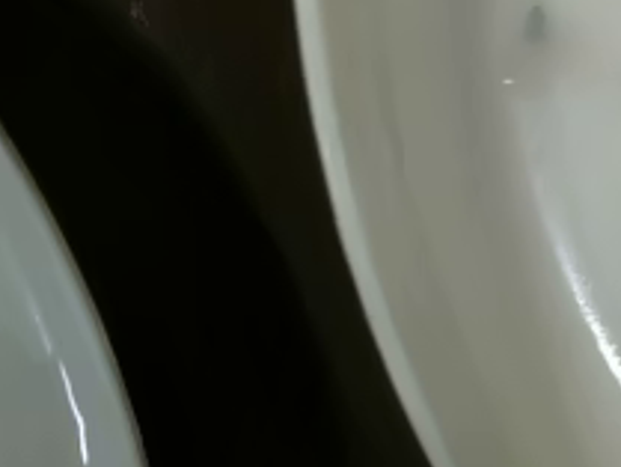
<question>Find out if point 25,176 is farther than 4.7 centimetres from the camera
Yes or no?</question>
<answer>yes</answer>
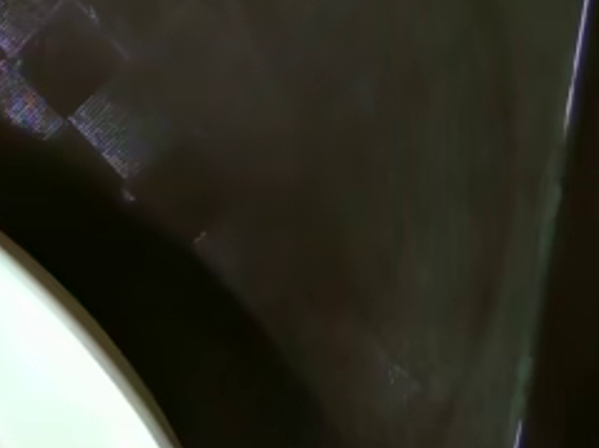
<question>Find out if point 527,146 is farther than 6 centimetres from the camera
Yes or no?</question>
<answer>yes</answer>
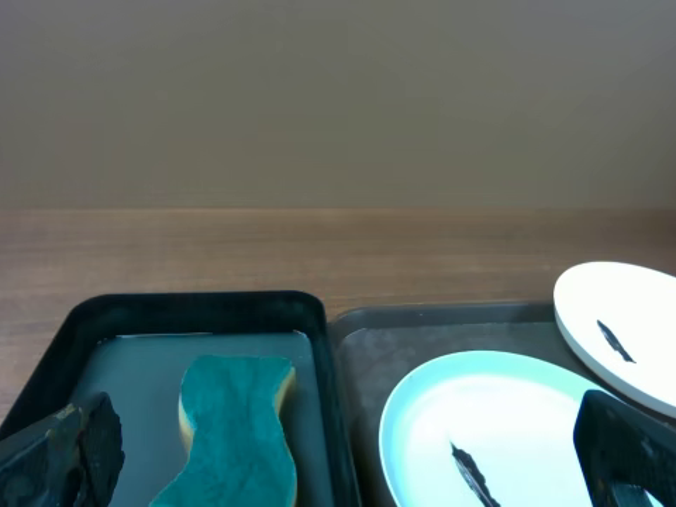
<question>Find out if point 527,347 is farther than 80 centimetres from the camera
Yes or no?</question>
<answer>no</answer>
